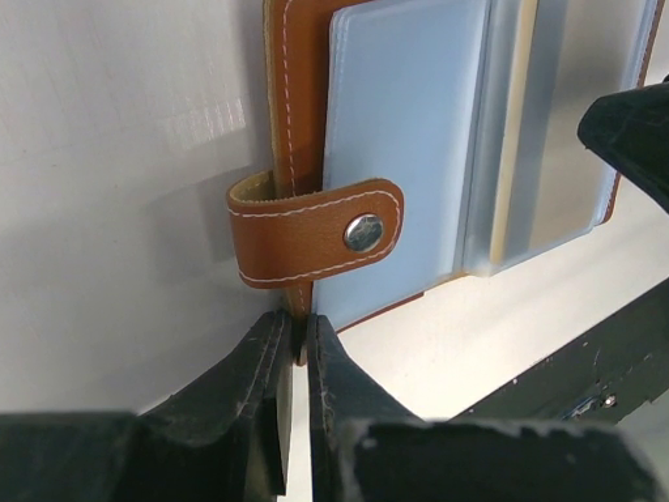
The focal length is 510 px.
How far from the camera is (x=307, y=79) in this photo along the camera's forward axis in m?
0.108

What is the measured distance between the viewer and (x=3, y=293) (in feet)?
0.346

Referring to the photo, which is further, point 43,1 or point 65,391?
point 65,391

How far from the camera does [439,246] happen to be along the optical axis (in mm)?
163

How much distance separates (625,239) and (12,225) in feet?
0.853

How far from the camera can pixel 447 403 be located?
23.0cm

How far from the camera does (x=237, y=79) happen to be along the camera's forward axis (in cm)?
11.4

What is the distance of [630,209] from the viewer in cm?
24.5

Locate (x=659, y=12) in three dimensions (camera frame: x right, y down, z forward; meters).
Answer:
(0.109, -0.080, 0.175)

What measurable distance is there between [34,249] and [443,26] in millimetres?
106

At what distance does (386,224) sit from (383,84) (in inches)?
1.26

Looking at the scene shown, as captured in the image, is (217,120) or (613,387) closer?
(217,120)

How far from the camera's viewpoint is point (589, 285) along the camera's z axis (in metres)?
0.257

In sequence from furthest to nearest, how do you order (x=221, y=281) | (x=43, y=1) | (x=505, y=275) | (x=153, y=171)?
(x=505, y=275) → (x=221, y=281) → (x=153, y=171) → (x=43, y=1)

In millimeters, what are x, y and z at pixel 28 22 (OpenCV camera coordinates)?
(-54, -40, 88)

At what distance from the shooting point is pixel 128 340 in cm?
12.7

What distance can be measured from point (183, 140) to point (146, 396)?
0.071 meters

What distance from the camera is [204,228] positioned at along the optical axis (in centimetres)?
12.5

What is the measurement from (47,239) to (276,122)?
55 mm

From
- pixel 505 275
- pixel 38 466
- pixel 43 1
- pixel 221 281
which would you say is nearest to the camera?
pixel 38 466

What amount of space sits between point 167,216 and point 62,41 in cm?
4.2

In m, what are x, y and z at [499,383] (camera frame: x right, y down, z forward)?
(0.081, 0.065, 0.250)

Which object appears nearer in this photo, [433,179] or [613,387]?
[433,179]
